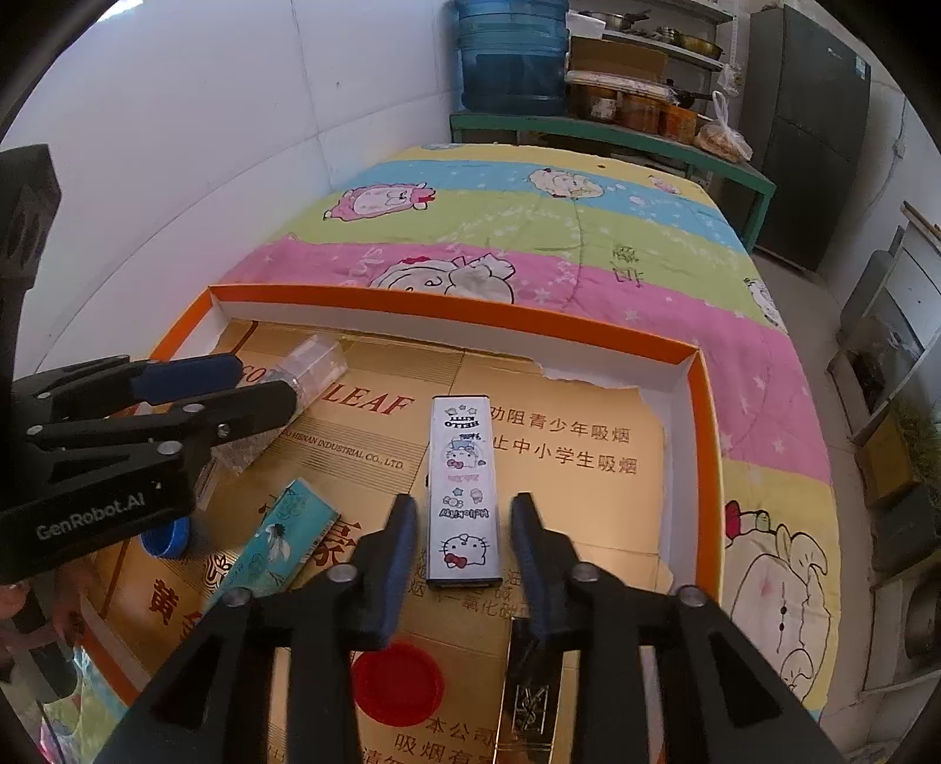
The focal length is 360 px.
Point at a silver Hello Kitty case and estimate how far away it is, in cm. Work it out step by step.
Position in the image: (463, 494)
Edge pixels: (428, 490), (496, 490)
Span in the image = 496 − 428 = 68 px
Actual span ≈ 2.4 cm
Depth = focal length × actual span / span in the image = 360 × 2.4 / 68 = 12.7 cm
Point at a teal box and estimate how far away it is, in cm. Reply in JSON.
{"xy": [283, 541], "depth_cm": 11.4}
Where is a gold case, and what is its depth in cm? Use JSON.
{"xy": [527, 700], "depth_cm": 8.1}
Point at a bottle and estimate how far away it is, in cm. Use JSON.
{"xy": [312, 368], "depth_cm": 15.9}
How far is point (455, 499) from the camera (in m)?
0.124
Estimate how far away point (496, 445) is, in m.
0.151
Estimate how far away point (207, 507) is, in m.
0.133
